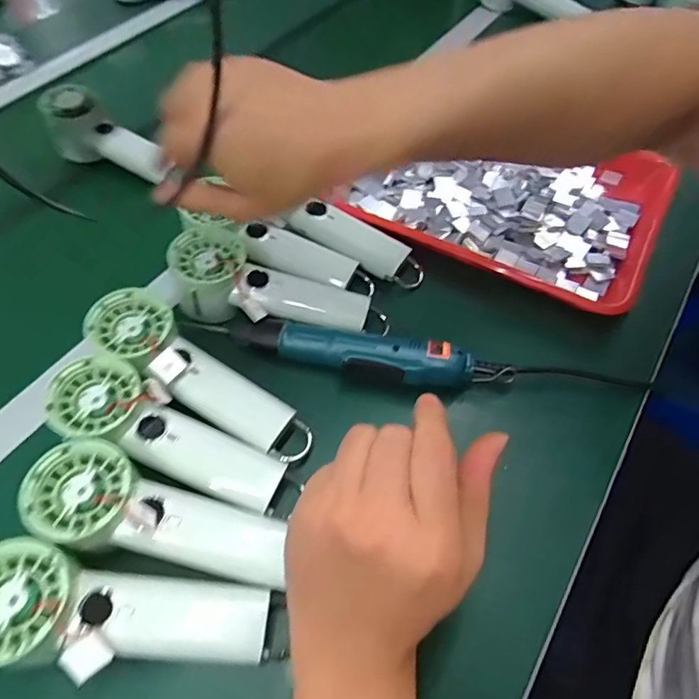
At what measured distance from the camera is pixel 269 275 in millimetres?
442

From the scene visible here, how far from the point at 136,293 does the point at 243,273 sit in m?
0.09

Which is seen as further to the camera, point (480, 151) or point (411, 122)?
point (480, 151)

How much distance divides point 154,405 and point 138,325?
0.246 ft

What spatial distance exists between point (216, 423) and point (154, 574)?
10.8 centimetres

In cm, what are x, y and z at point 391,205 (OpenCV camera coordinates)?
(4.4, -14.9, 51.8)

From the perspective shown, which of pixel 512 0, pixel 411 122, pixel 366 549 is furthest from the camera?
pixel 512 0

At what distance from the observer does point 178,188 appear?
0.33 metres

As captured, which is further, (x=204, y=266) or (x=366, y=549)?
(x=204, y=266)

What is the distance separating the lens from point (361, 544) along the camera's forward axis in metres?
0.22

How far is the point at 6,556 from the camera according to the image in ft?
0.97

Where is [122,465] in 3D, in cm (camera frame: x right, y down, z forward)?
(-14.7, 7.5, 32.3)

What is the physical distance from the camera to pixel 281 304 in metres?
0.43

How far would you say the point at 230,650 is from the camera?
0.30 meters

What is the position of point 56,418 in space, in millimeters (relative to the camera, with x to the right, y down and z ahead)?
(-201, 47, 342)

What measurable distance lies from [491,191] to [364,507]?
410 millimetres

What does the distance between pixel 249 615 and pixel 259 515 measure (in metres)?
0.06

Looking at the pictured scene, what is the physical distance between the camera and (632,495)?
1.757 ft

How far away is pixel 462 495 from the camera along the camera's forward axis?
9.39 inches

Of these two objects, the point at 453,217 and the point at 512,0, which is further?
the point at 512,0

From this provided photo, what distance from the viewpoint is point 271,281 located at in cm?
43.9

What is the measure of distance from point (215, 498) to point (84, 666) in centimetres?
11.5

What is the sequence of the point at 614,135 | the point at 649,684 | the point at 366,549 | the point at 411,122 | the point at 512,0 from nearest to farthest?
the point at 366,549, the point at 411,122, the point at 614,135, the point at 649,684, the point at 512,0
